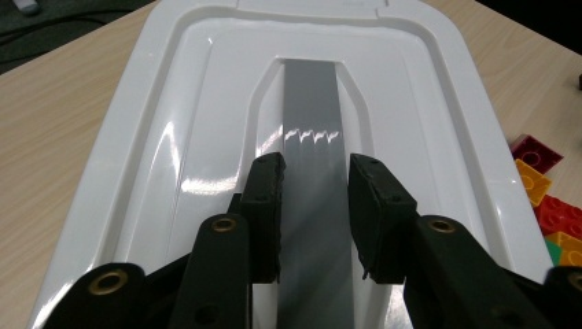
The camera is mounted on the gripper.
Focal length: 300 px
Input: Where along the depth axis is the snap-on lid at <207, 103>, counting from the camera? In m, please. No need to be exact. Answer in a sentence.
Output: The depth of the snap-on lid at <207, 103> is 0.18 m.
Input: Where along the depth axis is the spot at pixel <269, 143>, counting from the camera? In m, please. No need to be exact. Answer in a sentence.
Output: The depth of the spot at pixel <269, 143> is 0.17 m.
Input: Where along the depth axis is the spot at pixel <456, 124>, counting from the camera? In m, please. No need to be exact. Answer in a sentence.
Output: The depth of the spot at pixel <456, 124> is 0.18 m.
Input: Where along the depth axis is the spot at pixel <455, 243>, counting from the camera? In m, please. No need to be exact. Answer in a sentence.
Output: The depth of the spot at pixel <455, 243> is 0.06 m.
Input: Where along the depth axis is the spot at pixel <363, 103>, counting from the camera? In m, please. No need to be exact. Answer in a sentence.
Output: The depth of the spot at pixel <363, 103> is 0.18 m.
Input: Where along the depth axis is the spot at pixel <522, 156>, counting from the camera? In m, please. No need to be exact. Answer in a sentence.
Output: The depth of the spot at pixel <522, 156> is 0.27 m.
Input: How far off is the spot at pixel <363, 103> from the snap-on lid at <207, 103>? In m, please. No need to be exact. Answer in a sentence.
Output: The distance from the snap-on lid at <207, 103> to the spot at pixel <363, 103> is 0.10 m.
